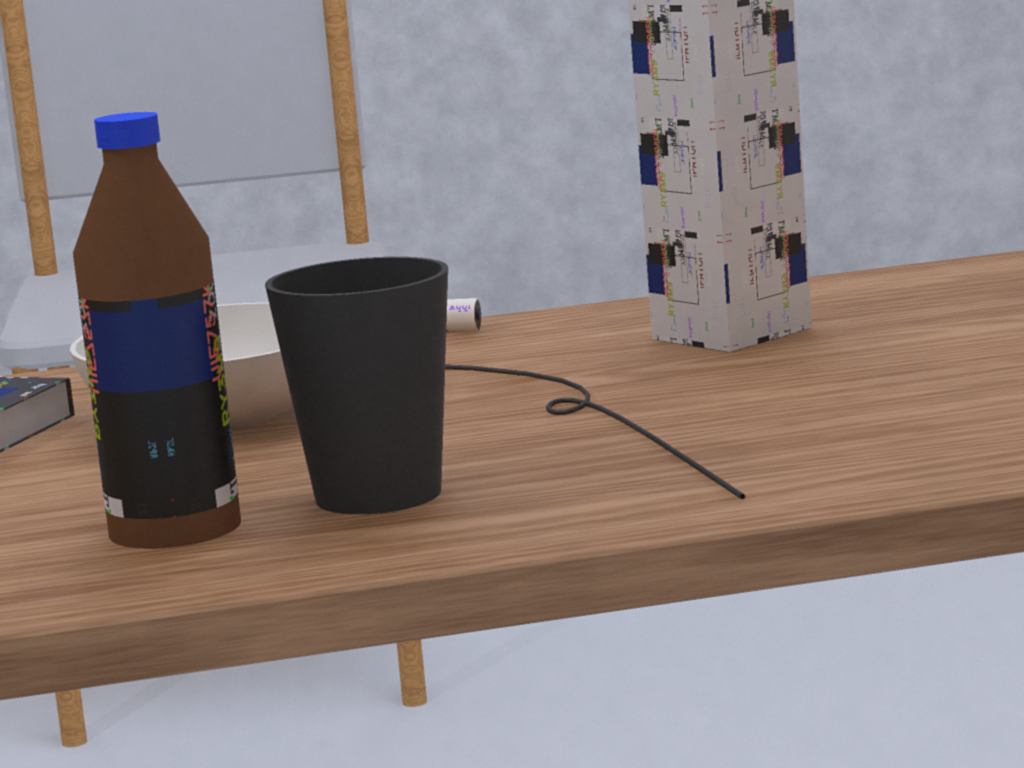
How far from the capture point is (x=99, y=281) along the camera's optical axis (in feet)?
3.81

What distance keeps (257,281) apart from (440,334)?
65.19 inches

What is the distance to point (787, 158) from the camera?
1493mm

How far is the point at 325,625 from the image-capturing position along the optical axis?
1109 millimetres

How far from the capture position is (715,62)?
1.44 m

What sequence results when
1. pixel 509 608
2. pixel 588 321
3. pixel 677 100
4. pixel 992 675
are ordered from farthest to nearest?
1. pixel 992 675
2. pixel 588 321
3. pixel 677 100
4. pixel 509 608

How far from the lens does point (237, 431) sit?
54.99 inches

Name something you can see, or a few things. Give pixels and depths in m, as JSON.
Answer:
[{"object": "cup", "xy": [366, 377], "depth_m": 1.191}]

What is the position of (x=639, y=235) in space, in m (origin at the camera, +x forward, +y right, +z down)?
(4.570, 0.236, -0.274)

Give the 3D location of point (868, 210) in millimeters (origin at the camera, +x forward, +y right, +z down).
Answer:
(4607, 664, -323)

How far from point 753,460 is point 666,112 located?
304 mm

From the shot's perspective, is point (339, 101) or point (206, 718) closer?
point (206, 718)

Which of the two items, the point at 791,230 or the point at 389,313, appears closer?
the point at 389,313

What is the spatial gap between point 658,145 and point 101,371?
444 mm

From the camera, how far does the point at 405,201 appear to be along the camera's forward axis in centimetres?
450.7

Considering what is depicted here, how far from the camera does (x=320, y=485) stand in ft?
4.02

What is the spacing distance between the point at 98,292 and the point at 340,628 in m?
0.20

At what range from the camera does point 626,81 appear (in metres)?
4.50
